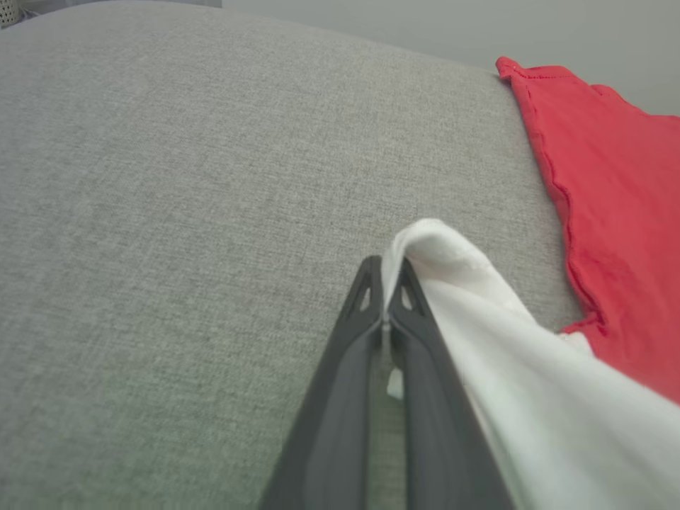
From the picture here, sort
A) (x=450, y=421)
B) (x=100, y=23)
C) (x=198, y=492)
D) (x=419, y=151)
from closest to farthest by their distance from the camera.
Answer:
(x=450, y=421) → (x=198, y=492) → (x=419, y=151) → (x=100, y=23)

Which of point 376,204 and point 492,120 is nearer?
point 376,204

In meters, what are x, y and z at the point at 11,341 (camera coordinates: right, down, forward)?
(-0.098, 0.026, 0.109)

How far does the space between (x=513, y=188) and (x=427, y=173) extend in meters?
0.046

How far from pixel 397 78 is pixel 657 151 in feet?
0.605

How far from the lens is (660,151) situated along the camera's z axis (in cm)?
20.7

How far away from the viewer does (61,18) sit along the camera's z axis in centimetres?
26.2

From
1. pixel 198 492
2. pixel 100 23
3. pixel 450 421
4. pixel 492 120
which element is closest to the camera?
pixel 450 421

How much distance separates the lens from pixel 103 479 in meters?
0.092

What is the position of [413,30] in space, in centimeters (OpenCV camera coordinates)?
(10.8, -33.3, 48.7)

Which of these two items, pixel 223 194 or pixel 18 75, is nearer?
pixel 223 194

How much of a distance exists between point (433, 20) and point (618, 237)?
46.6 centimetres

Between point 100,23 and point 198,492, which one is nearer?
point 198,492

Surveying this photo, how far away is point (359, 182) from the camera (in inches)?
6.29

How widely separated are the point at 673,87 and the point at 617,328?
587 millimetres

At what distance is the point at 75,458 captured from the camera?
9.4cm

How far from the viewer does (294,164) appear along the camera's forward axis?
0.535 feet

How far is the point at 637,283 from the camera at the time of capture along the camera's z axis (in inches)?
4.98

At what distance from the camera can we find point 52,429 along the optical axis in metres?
0.097

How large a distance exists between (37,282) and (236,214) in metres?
0.068

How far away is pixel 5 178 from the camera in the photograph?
5.74 inches

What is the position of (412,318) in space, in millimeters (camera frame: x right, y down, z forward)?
(17, 14, 79)

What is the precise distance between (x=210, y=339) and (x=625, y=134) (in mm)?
283
